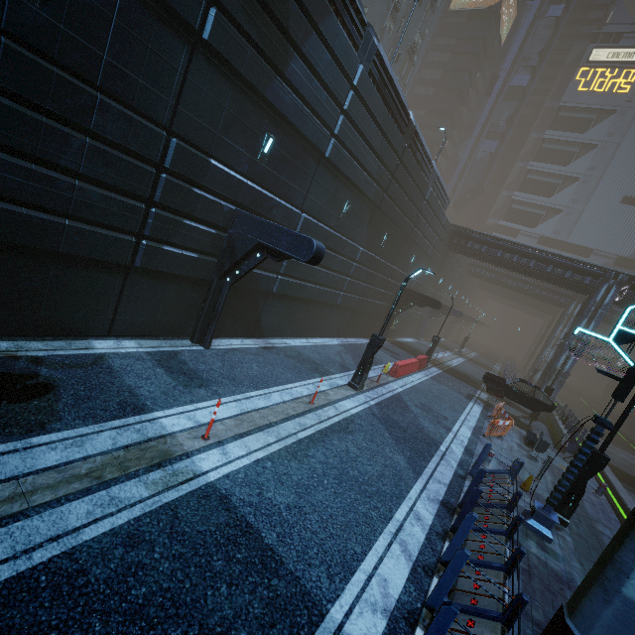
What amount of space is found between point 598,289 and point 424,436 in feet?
76.0

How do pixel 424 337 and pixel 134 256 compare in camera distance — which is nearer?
pixel 134 256

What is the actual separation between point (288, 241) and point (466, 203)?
230ft

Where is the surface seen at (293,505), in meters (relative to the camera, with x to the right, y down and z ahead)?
(-0.47, 3.65, 6.16)

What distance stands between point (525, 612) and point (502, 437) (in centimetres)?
1072

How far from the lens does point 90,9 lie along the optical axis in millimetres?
6277

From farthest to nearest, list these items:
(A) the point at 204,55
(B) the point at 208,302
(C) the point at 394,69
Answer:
(C) the point at 394,69 > (B) the point at 208,302 > (A) the point at 204,55

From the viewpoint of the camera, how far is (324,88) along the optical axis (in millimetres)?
11539

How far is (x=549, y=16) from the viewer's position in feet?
188

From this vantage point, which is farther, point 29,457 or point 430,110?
point 430,110

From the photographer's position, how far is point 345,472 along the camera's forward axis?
25.6 ft

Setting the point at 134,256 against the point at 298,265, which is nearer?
the point at 134,256

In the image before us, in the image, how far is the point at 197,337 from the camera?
11344 mm

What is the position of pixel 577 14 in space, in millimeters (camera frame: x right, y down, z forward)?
(58037, -67544, 70750)

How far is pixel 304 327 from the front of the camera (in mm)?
17625

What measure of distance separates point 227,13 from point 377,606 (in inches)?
509

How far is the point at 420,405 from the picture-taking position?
49.1 feet

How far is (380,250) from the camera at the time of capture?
20.9 metres

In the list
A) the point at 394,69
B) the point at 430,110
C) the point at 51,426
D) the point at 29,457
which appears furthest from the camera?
the point at 430,110

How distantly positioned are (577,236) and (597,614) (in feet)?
233

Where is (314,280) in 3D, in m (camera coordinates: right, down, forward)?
(-0.17, -1.88, 16.00)

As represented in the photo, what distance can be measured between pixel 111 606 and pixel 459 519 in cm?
668

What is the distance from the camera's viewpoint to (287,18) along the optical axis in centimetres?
919
